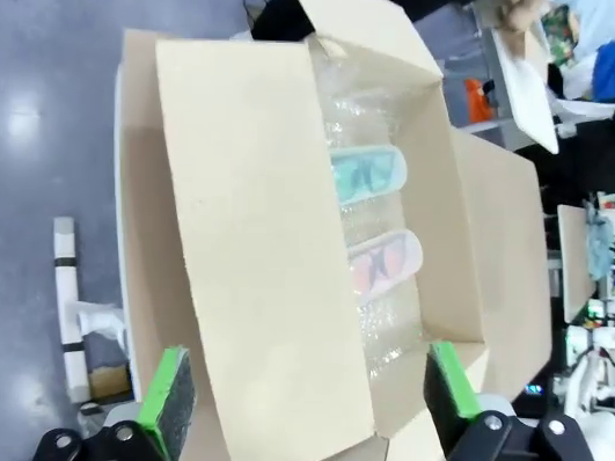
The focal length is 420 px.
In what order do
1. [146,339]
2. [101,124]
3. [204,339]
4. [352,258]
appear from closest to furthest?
1. [204,339]
2. [146,339]
3. [352,258]
4. [101,124]

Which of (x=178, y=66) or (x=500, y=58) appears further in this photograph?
(x=500, y=58)

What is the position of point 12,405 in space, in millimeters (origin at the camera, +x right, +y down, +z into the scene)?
(-718, 423, 778)

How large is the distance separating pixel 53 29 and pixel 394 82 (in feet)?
3.381

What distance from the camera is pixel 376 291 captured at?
0.468 metres

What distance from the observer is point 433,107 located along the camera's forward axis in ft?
1.686

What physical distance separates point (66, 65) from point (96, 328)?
72.2 cm

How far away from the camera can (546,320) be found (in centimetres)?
107.1

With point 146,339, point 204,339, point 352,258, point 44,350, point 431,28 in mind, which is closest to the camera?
point 204,339

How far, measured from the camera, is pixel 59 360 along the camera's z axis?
0.889 m

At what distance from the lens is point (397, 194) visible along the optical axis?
56.9 centimetres

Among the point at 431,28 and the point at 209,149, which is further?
the point at 431,28

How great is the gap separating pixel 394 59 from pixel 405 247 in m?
0.225

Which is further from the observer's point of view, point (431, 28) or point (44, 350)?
point (431, 28)

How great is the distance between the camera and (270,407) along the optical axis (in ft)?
0.930

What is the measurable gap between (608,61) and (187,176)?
10.429 ft

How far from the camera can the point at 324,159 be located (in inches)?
13.13

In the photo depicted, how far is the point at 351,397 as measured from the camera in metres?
0.322

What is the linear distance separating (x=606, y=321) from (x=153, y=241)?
3.010 meters

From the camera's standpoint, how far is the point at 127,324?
0.305m

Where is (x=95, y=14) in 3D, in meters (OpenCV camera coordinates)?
(-0.639, -0.658, 1.044)

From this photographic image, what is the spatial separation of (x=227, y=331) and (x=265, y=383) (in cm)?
4.9

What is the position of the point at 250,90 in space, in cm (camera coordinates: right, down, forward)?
(-4.3, -10.6, 30.5)
